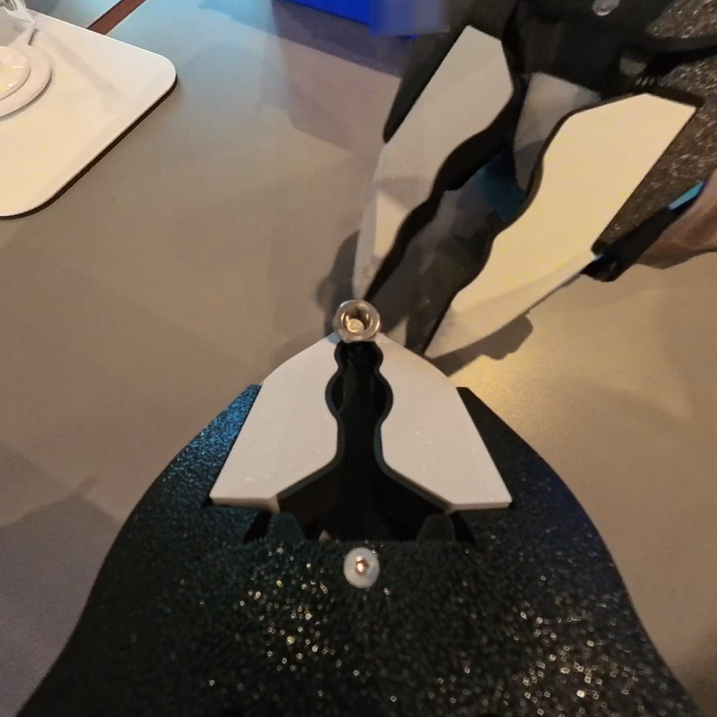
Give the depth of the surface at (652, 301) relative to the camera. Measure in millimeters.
164 millimetres
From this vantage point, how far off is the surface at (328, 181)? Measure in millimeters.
194 millimetres
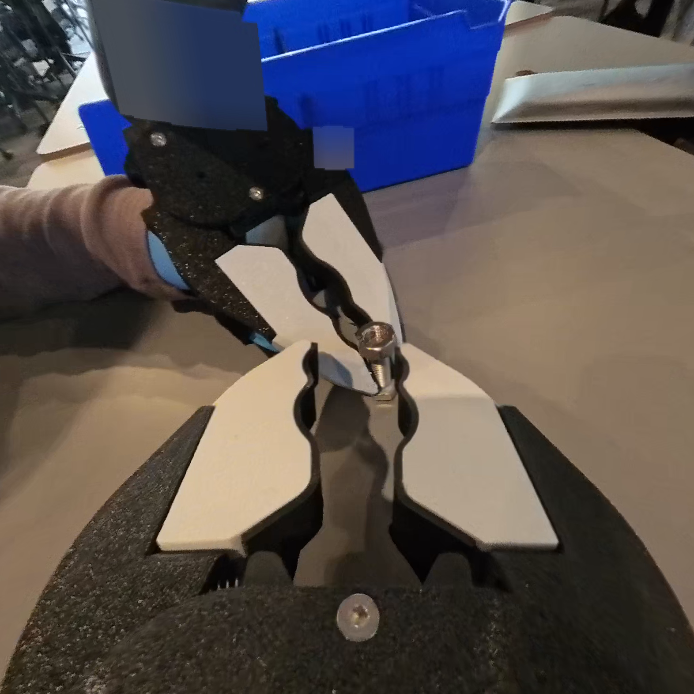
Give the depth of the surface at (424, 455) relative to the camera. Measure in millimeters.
77 millimetres
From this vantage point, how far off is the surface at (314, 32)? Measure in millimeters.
386 millimetres
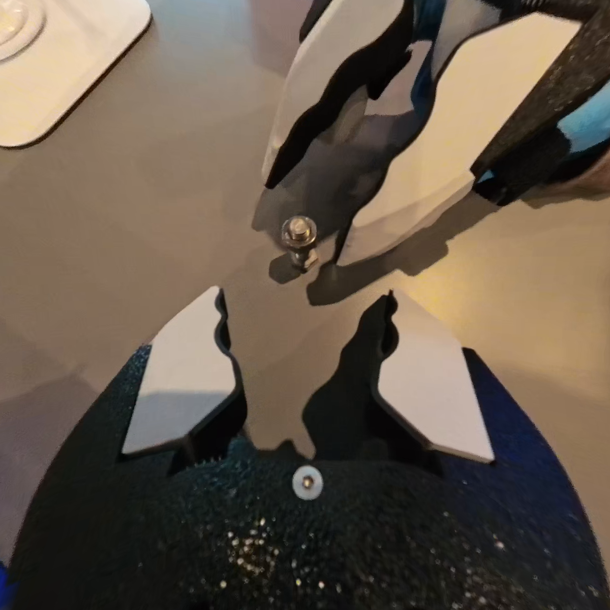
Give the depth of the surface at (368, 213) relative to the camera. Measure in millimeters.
97 millimetres
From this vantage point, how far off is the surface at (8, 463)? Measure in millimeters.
134 millimetres
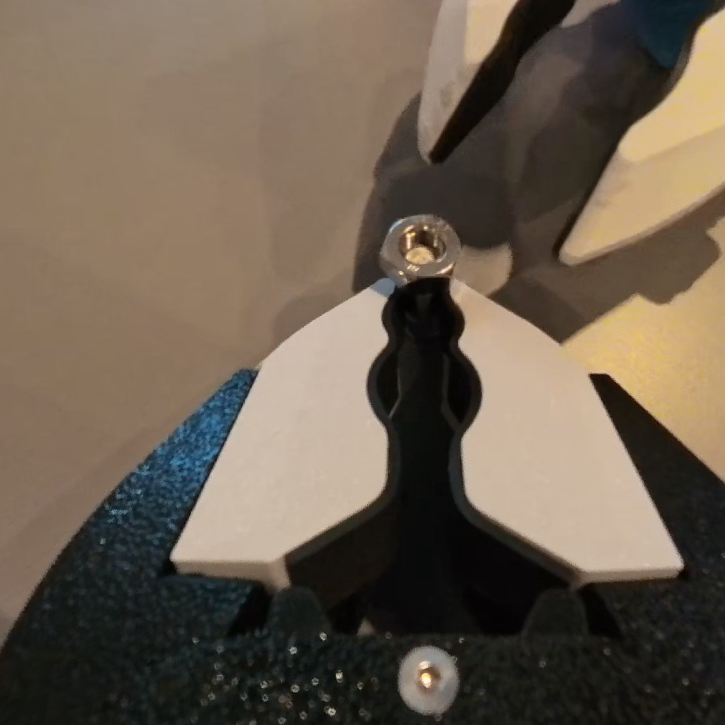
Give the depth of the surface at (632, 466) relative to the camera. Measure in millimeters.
74 millimetres
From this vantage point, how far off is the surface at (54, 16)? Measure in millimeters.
201 millimetres
